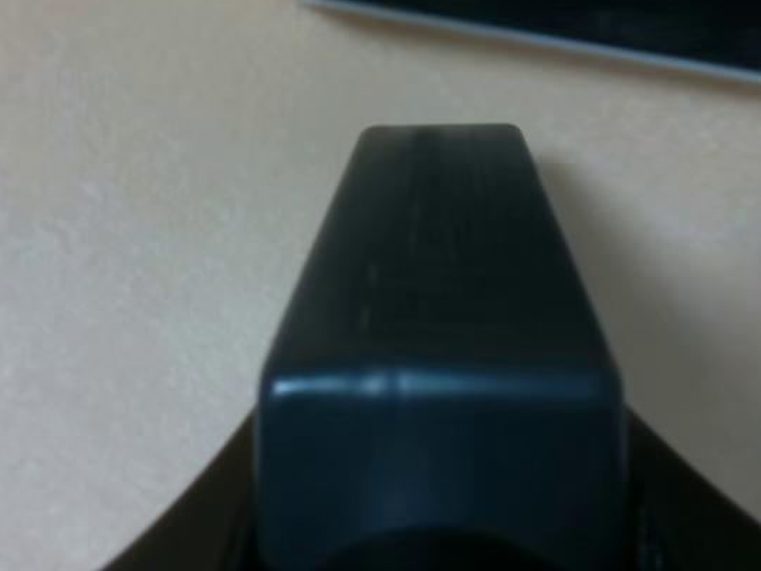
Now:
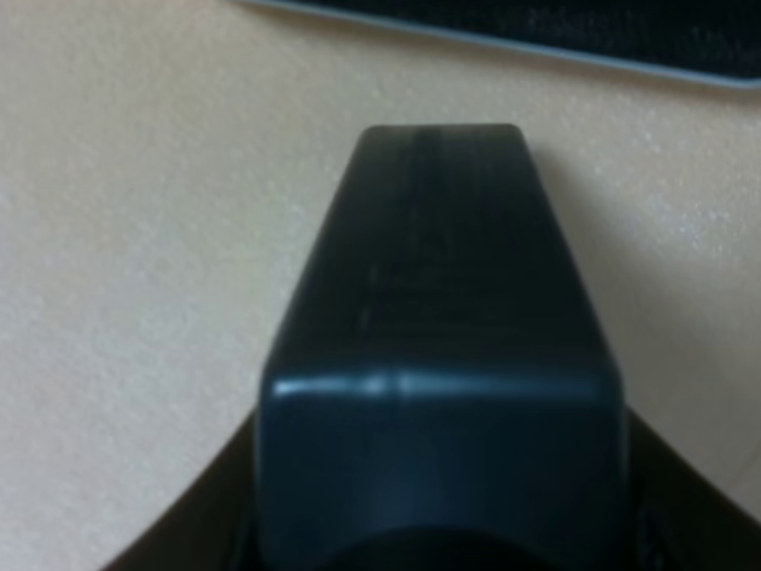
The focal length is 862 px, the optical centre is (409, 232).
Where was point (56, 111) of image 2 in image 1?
[147, 109]
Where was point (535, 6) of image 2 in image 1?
[604, 7]
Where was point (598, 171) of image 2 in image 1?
[655, 168]
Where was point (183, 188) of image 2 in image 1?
[262, 182]
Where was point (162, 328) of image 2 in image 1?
[239, 316]
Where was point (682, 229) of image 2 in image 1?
[736, 225]
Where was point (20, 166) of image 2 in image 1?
[112, 161]
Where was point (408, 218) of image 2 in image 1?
moved
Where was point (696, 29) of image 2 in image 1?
[756, 28]
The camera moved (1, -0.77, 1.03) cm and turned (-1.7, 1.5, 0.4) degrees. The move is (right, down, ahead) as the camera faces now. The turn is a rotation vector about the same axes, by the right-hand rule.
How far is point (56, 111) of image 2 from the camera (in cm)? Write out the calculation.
Same point in image 1: (147, 109)
Lens distortion: small
Without the rotation = (147, 109) rotated by (1.7, -1.5, -0.4) degrees = (120, 84)
Parallax in x = 120 − 56 = 64 px
Pixels from centre = 120 − 409 = -289 px
Depth = (focal length × move right − pixels from centre × move ahead) ÷ parallax = (862 × 1 − (-289) × 1.03) ÷ 64 = (862 − (-297.67)) ÷ 64 = 1159.67 ÷ 64 = 18.1 cm
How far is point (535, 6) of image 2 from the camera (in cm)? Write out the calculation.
Same point in image 1: (604, 7)
Lens distortion: small
Without the rotation = (604, 7) rotated by (1.7, -1.5, -0.4) degrees = (580, -20)
Parallax in x = 580 − 535 = 45 px
Pixels from centre = 580 − 409 = 171 px
Depth = (focal length × move right − pixels from centre × move ahead) ÷ parallax = (862 × 1 − 171 × 1.03) ÷ 45 = (862 − 176.13) ÷ 45 = 685.87 ÷ 45 = 15.2 cm
